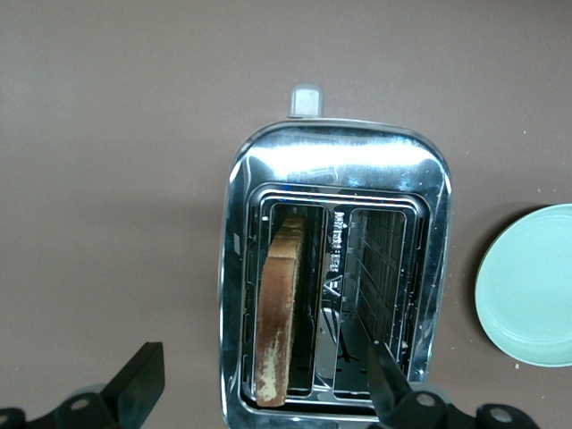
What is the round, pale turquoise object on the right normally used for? It is a plate, normally used for serving or holding food.
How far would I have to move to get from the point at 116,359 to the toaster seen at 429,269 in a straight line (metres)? approx. 0.407 m
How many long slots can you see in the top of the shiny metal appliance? Two slots
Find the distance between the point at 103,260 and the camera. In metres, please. approx. 0.421 m
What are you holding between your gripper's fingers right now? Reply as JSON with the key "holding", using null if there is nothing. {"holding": null}
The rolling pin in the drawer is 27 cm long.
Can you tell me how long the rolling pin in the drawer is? 27 cm
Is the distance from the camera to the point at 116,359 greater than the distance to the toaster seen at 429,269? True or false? true
